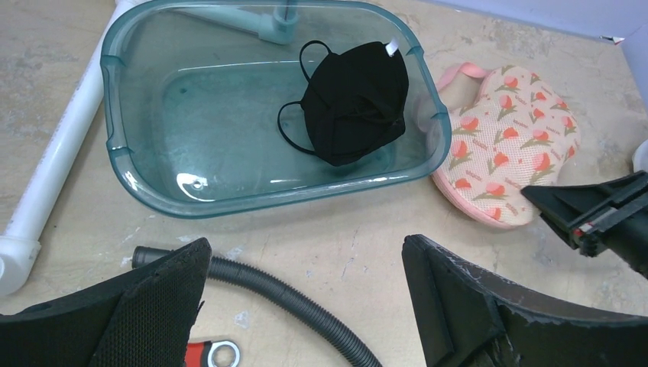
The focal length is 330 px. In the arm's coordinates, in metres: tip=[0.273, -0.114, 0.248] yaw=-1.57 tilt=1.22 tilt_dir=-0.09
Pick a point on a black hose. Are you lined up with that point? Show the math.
Black hose: at (230, 271)
Spot straight below the gripper: (269, 285)
Error right in the picture ≈ -0.041 m
Error up in the picture ≈ 0.012 m
Picture right, in the arm's axes = (cos(yaw), sin(yaw)) = (cos(-1.57), sin(-1.57)) = (0.001, -1.000)
Picture up, in the arm's axes = (-sin(yaw), cos(yaw)) = (1.000, 0.001)
Move = error right × picture right + error up × picture up = -0.041 × (0.001, -1.000) + 0.012 × (1.000, 0.001) = (0.012, 0.041) m
Goal = tip + move = (0.273, -0.114) + (0.012, 0.041) = (0.285, -0.073) m
Length of the move = √(0.012² + 0.041²) = 0.043 m
Lined up (within 0.02 m)? 0.043 ≥ 0.02, so no
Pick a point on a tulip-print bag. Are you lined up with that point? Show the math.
Tulip-print bag: at (516, 134)
Spot straight below the gripper: (269, 285)
Error right in the picture ≈ 0.327 m
Error up in the picture ≈ 0.212 m
Picture right, in the arm's axes = (cos(yaw), sin(yaw)) = (cos(-1.57), sin(-1.57)) = (0.001, -1.000)
Picture up, in the arm's axes = (-sin(yaw), cos(yaw)) = (1.000, 0.001)
Move = error right × picture right + error up × picture up = 0.327 × (0.001, -1.000) + 0.212 × (1.000, 0.001) = (0.212, -0.327) m
Goal = tip + move = (0.273, -0.114) + (0.212, -0.327) = (0.485, -0.441) m
Length of the move = √(0.212² + (-0.327)²) = 0.390 m
Lined up (within 0.02 m)? 0.390 ≥ 0.02, so no
